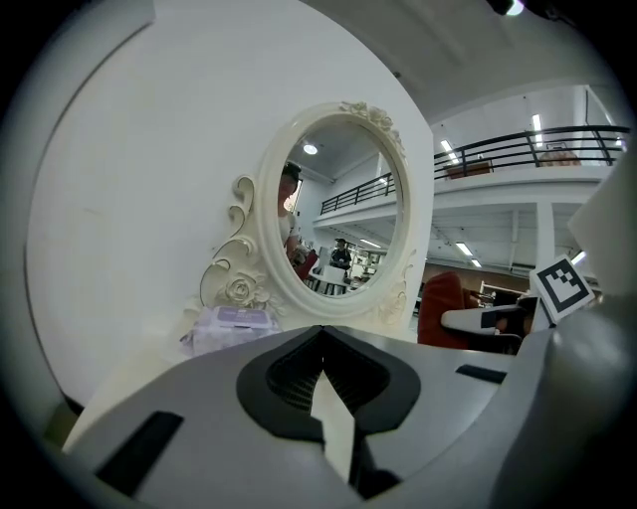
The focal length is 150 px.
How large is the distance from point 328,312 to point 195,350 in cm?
29.9

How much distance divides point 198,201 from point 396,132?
631mm

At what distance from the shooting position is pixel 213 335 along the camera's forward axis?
0.570 feet

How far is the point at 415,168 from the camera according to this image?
55.2 cm

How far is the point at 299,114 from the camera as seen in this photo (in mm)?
296

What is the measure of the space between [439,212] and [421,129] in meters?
2.234

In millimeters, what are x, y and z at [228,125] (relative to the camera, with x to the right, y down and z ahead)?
(-208, -288, 246)

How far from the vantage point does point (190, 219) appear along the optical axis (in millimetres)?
245

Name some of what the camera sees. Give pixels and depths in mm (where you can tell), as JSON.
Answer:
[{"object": "mirror", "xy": [338, 220]}, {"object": "pack", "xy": [232, 322], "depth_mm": 202}]

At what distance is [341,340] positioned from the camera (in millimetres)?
84

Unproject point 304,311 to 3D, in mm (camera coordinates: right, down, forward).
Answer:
(-40, 143, 348)

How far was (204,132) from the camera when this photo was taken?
22.6 cm

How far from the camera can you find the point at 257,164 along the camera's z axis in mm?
289

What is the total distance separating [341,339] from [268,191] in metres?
0.294

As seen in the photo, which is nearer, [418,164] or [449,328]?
[449,328]

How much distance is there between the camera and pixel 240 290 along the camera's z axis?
0.906 ft

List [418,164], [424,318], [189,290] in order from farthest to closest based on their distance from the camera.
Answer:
[418,164] → [189,290] → [424,318]
